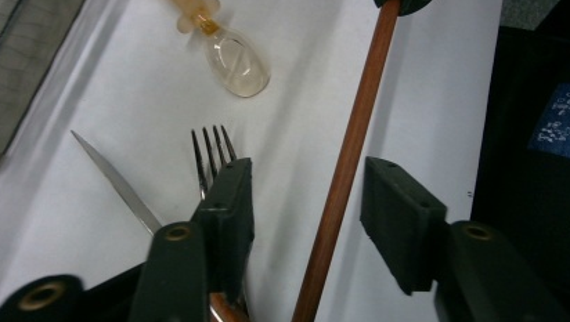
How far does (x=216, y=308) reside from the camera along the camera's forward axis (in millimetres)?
104

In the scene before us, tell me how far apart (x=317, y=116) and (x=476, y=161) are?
86mm

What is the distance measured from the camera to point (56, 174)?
154 mm

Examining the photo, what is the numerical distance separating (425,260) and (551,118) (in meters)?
0.182

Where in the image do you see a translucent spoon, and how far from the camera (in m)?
(237, 60), 0.171 m

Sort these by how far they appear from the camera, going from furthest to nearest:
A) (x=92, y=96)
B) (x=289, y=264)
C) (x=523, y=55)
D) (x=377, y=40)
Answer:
(x=523, y=55) > (x=92, y=96) > (x=289, y=264) > (x=377, y=40)

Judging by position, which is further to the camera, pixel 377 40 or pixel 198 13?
pixel 198 13

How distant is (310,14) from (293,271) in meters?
0.146

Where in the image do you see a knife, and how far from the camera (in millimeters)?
[115,181], 154 millimeters

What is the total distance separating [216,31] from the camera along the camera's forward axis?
16.3 centimetres

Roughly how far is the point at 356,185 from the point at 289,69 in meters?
0.074

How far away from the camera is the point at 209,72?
0.169 m

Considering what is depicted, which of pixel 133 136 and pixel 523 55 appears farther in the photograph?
pixel 523 55

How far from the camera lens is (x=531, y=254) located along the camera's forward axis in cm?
16.4

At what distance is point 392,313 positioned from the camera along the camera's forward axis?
139 mm

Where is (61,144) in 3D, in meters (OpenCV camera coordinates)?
(-0.120, -0.009, 0.158)

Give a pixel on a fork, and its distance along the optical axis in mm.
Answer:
[210, 149], 157 mm

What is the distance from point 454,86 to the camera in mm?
167

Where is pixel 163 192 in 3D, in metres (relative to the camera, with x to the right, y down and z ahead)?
(-0.062, 0.016, 0.153)

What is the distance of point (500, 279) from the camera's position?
5.2cm
